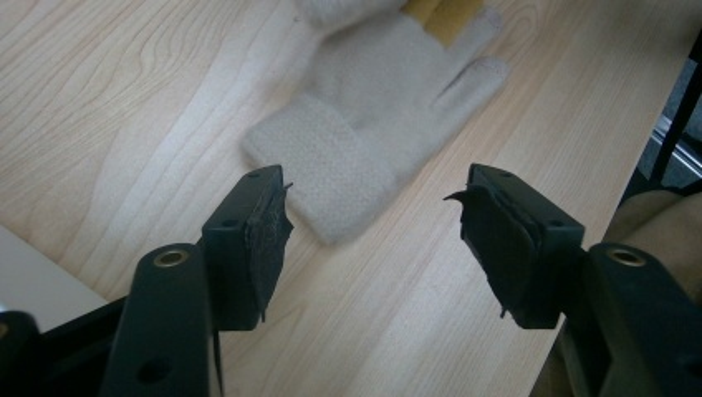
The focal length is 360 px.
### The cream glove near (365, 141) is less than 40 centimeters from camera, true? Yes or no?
yes

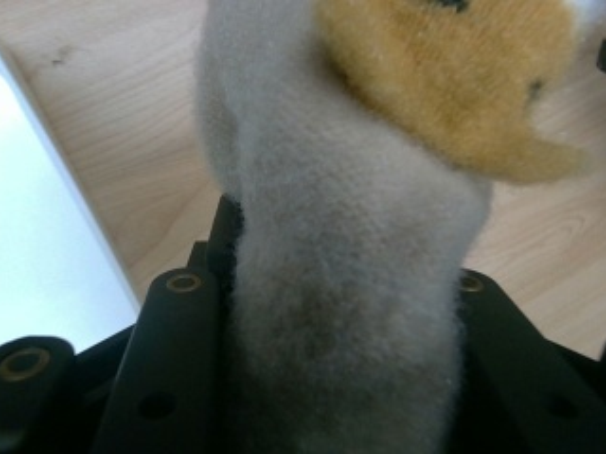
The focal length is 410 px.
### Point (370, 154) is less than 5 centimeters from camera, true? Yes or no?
no

